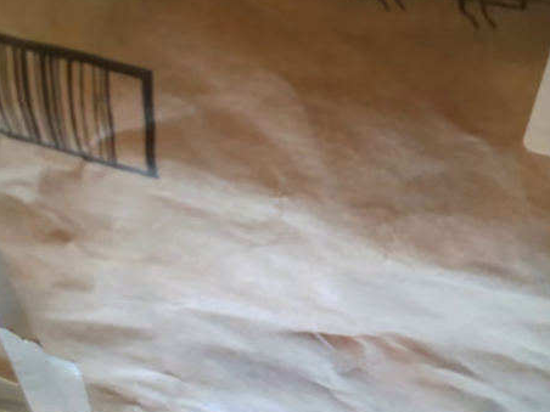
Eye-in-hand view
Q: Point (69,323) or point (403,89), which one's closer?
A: point (403,89)
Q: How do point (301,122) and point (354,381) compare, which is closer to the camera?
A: point (301,122)
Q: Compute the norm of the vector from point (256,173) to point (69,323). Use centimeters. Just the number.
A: 18.1
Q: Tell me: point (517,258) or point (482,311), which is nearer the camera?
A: point (517,258)
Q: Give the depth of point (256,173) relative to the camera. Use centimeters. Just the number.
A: 21.4
